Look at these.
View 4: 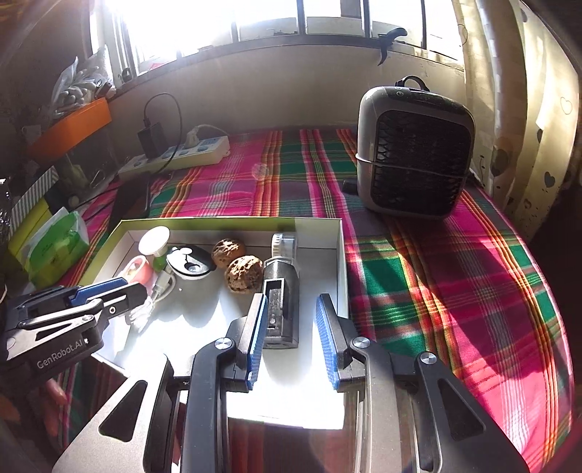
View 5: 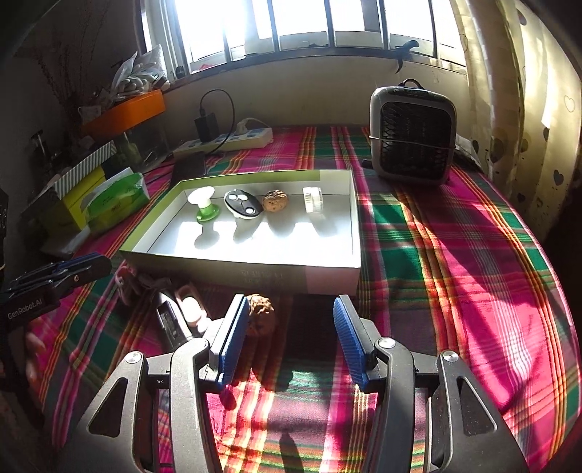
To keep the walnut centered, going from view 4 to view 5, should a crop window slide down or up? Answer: up
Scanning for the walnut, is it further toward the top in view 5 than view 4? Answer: yes
